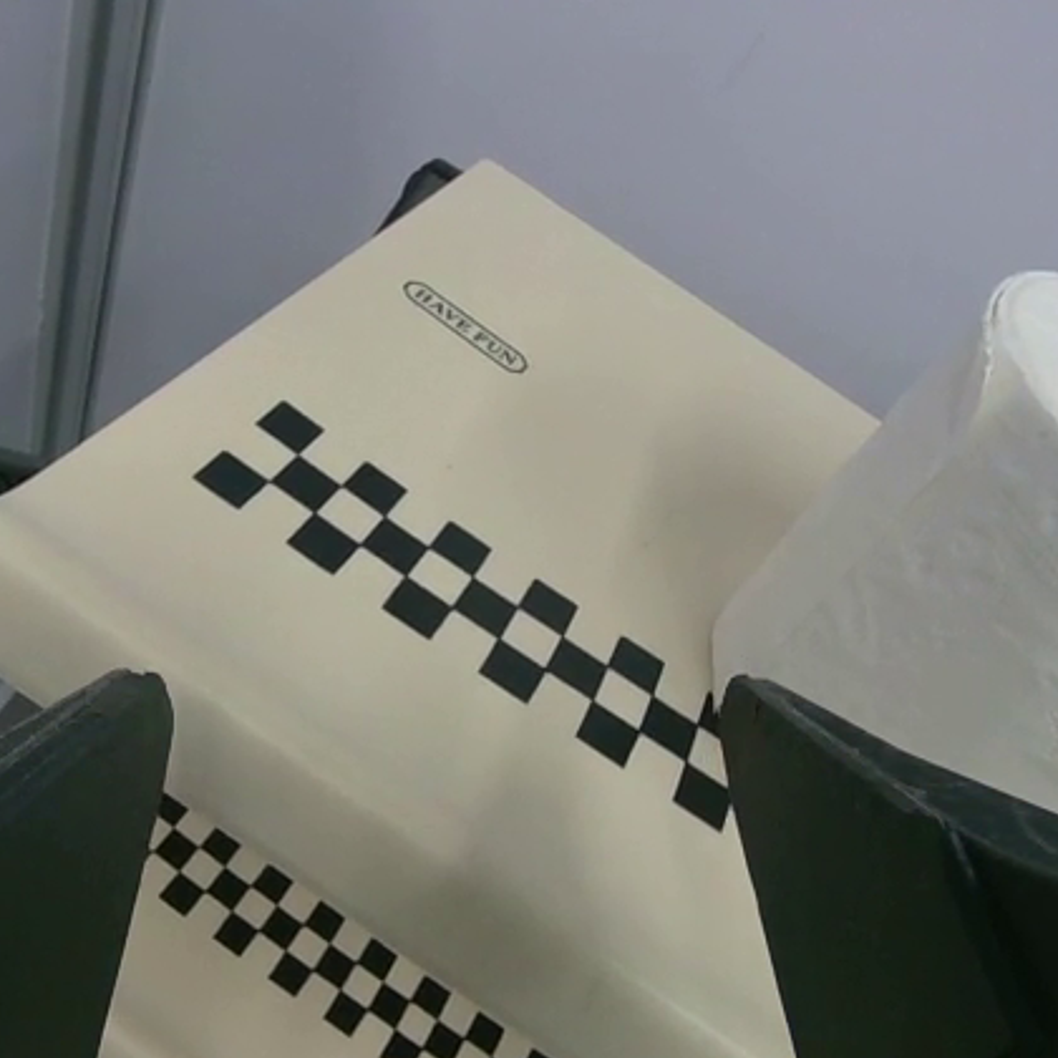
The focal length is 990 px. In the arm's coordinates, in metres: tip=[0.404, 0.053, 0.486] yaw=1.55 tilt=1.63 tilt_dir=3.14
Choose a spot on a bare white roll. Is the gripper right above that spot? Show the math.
Bare white roll: at (1021, 590)
Going straight down, the gripper lands at: (360, 830)
Offset right in the picture ≈ 0.086 m
Offset up in the picture ≈ 0.018 m
Picture right, in the arm's axes = (cos(yaw), sin(yaw)) = (cos(1.55), sin(1.55)) = (0.021, 1.000)
Picture up, in the arm's axes = (-sin(yaw), cos(yaw)) = (-1.000, 0.021)
Move = offset right × picture right + offset up × picture up = 0.086 × (0.021, 1.000) + 0.018 × (-1.000, 0.021) = (-0.016, 0.086) m
New position = tip + move = (0.404, 0.053) + (-0.016, 0.086) = (0.388, 0.139) m
Length of the move = √((-0.016)² + 0.086²) = 0.087 m
Lined up (within 0.02 m)? 0.087 ≥ 0.02, so no
